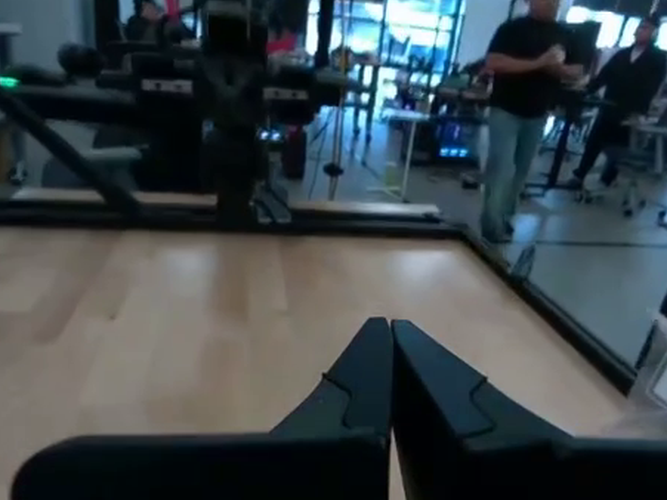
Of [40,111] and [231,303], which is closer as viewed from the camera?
[231,303]

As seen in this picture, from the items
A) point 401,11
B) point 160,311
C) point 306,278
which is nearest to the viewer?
point 160,311

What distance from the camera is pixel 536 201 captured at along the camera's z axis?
164.89 inches

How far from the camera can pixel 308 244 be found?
702 millimetres

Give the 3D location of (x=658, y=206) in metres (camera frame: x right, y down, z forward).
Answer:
(2.974, -0.398, 4.281)

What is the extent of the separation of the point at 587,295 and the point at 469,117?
2.95 meters

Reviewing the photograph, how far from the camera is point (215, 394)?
388 millimetres

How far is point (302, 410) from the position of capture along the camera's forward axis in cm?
6.5

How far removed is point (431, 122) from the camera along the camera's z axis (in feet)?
16.45

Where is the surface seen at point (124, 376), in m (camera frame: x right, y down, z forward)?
(-0.174, 0.105, 0.399)

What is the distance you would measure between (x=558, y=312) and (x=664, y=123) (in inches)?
190.06

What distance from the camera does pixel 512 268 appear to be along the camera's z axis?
64.0cm

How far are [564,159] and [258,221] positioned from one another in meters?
4.55

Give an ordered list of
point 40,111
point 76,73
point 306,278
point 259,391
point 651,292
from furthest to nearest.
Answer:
point 651,292 → point 76,73 → point 40,111 → point 306,278 → point 259,391

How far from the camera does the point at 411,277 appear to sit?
633mm

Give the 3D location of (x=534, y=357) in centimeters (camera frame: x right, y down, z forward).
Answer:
(20.6, 11.0, 48.4)

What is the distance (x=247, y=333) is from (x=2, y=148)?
11.080ft

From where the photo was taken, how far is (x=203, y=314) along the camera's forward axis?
499 millimetres

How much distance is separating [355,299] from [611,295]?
2.53m

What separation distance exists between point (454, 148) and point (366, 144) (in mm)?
1102

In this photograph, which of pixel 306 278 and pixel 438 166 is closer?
pixel 306 278

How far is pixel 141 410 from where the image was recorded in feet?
1.19

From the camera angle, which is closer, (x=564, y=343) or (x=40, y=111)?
(x=564, y=343)
